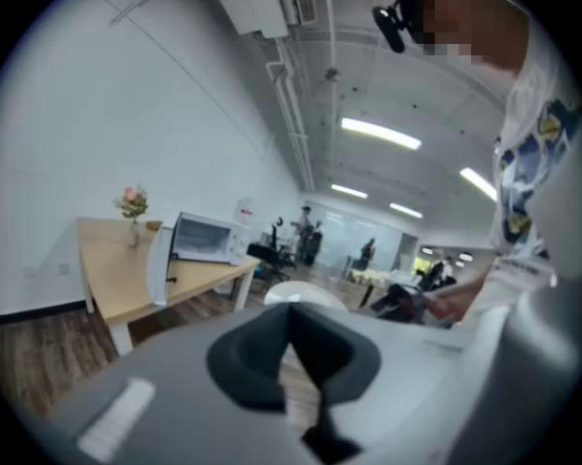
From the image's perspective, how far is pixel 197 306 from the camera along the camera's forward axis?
121.6cm

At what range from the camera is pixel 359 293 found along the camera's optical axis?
10.645 ft

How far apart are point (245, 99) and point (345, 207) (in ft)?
15.696

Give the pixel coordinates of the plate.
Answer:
[305,293]

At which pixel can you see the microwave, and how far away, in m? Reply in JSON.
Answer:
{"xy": [202, 238], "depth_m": 0.897}

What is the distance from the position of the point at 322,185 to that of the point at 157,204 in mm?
5386

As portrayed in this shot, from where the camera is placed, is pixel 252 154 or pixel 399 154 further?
pixel 399 154

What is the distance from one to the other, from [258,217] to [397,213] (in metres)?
5.300

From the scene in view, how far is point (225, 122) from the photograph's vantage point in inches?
52.57

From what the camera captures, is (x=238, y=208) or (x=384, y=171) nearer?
(x=238, y=208)

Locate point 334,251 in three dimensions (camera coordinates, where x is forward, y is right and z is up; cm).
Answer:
(521.6, 163.5, -71.2)

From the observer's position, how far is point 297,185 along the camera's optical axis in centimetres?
524.5

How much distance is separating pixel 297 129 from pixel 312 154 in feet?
6.093

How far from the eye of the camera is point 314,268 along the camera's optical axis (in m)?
4.338

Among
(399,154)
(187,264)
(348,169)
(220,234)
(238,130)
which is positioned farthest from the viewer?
(348,169)

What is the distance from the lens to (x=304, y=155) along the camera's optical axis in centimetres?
309.7

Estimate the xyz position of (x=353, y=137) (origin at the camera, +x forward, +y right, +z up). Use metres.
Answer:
(3.105, 1.582, 2.391)

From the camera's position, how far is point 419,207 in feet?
14.973

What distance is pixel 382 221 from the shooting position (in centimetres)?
505.8
